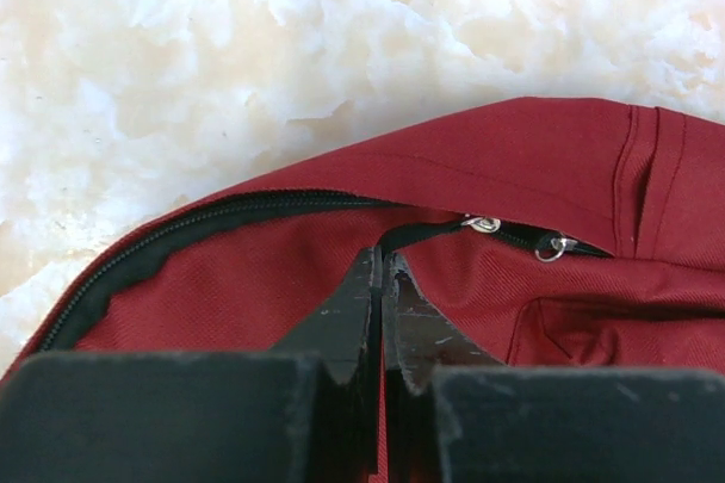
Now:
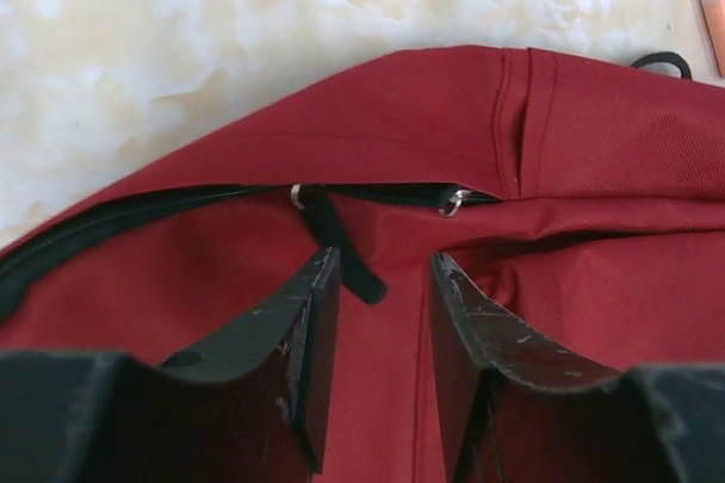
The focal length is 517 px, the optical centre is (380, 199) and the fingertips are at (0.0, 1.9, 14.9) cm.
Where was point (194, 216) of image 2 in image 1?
[311, 220]
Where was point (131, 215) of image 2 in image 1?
[259, 209]
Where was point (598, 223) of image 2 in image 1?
[716, 299]
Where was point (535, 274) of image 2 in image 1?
[638, 341]
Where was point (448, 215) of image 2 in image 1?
[547, 260]
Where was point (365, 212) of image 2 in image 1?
[465, 244]
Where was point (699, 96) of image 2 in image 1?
out of view
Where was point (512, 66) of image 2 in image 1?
[639, 122]
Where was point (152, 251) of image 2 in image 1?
[270, 245]
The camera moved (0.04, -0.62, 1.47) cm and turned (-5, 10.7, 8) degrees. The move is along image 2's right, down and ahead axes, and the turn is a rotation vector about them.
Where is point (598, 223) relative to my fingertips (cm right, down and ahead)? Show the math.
In image 1: (716, 299)
Lens distortion: too large to triangulate
Estimated depth ≈ 21.2 cm
Right of the camera = (x - centre x) * depth / focal length = (598 - 380) * 21.2 / 517 = 8.9 cm
Down from the camera = (y - centre y) * depth / focal length = (223 - 199) * 21.2 / 517 = 1.0 cm
Offset = (right, down, depth) - fingertips = (8.9, 1.0, 21.2) - (0.0, 1.9, 14.9) = (8.9, -0.9, 6.3) cm
Would the fingertips close on that exact spot? no
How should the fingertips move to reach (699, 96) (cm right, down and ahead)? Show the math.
In image 1: out of view, so can't triangulate
Estimated depth ≈ 21.3 cm
Right of the camera ≈ 13.3 cm
Down from the camera ≈ -4.3 cm
Offset = (right, down, depth) - fingertips = (13.3, -4.3, 21.3) - (0.0, 1.9, 14.9) = (13.3, -6.2, 6.4) cm
Would the fingertips close on that exact spot? no
